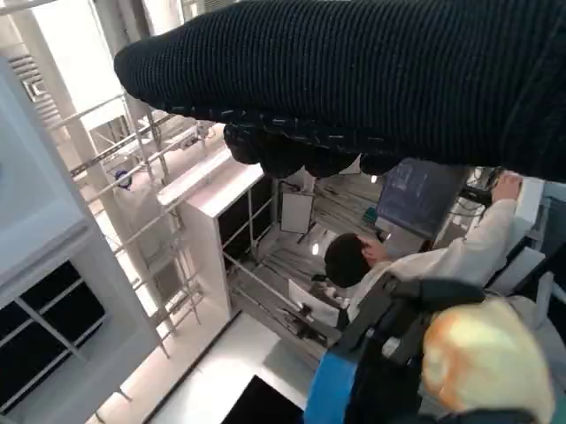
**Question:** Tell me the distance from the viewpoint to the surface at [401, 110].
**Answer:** 6.9 centimetres

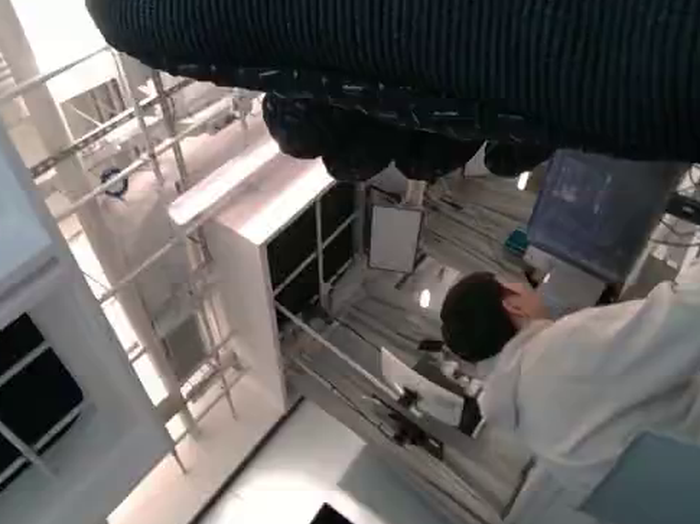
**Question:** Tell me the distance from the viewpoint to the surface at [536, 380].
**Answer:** 108.9 centimetres

